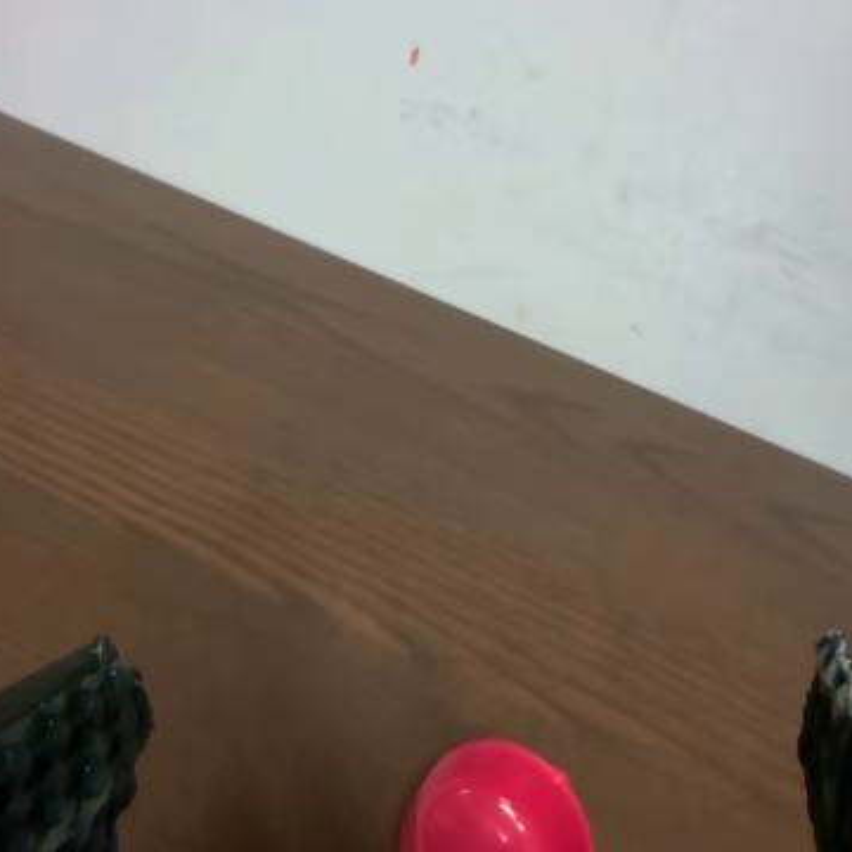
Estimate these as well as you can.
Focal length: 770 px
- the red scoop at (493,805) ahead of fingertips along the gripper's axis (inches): 4.6
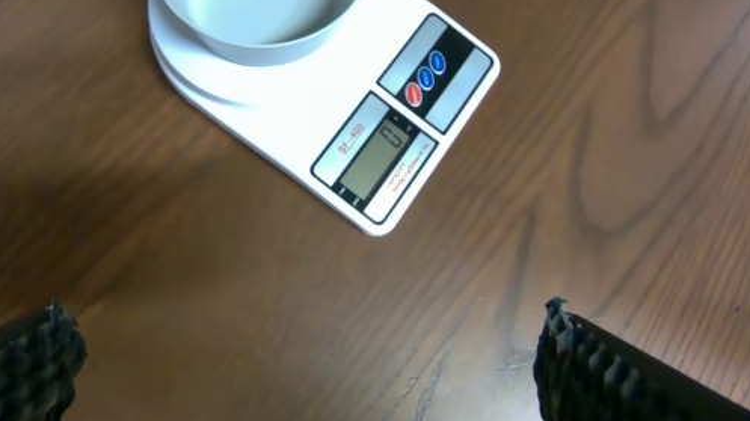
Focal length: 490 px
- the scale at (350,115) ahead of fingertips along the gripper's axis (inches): 8.6
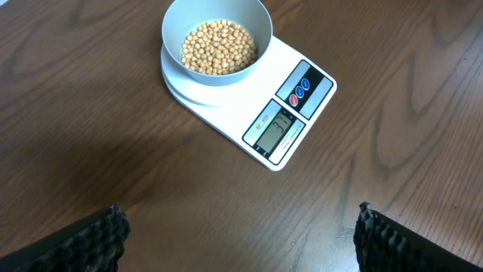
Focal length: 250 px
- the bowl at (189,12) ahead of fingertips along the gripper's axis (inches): 10.1
